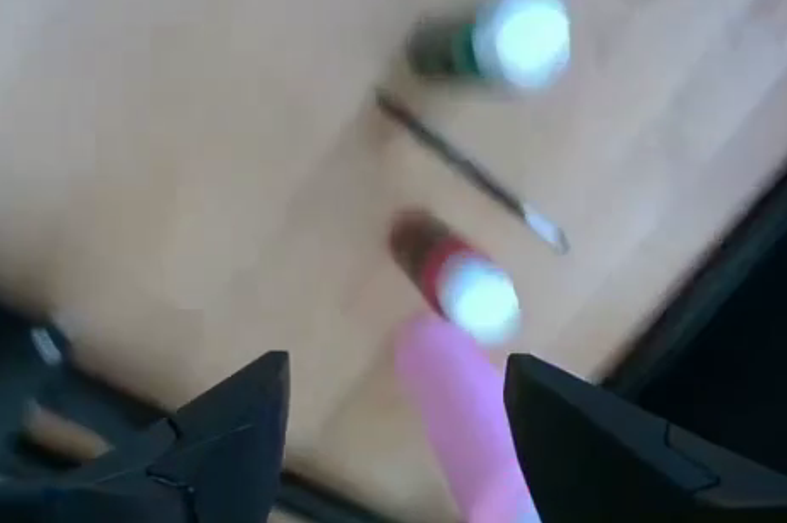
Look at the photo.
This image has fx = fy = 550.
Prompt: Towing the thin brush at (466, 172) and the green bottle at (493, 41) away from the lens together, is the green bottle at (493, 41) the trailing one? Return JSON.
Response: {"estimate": "yes"}

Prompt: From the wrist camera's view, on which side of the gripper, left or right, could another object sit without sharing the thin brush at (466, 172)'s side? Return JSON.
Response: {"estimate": "left"}

